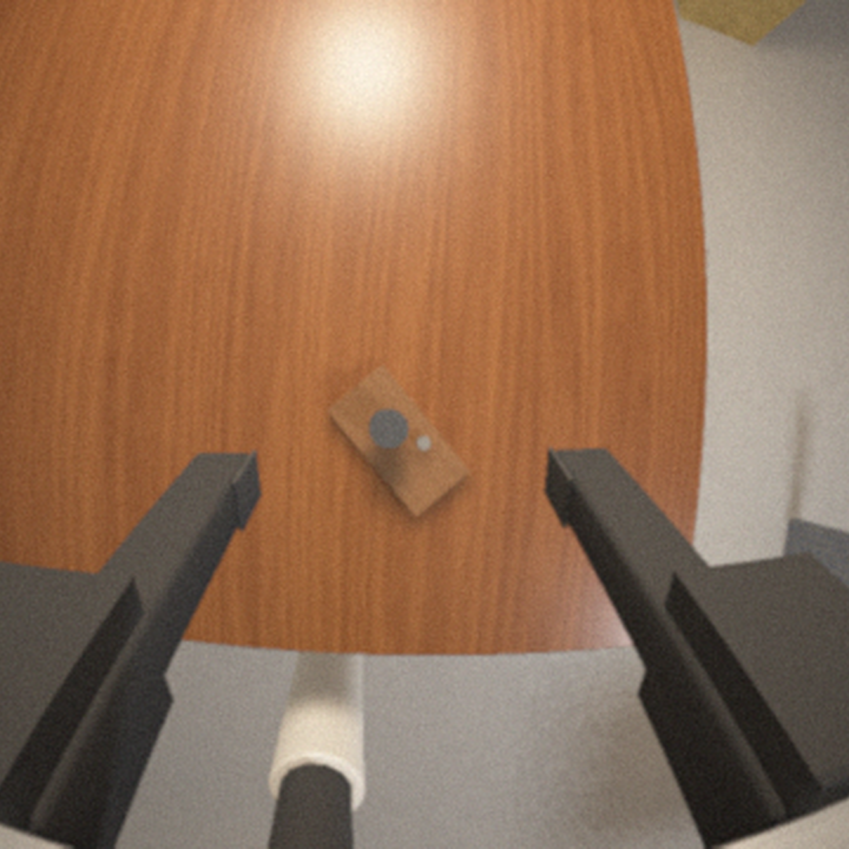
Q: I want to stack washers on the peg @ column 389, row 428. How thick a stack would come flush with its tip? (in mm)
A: 33
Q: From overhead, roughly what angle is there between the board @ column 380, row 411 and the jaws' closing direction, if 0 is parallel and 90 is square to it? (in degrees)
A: 51
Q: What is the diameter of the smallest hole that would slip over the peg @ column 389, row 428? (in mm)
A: 29
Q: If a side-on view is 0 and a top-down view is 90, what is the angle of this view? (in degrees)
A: 83
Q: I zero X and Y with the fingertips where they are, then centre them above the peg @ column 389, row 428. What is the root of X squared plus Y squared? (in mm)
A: 11
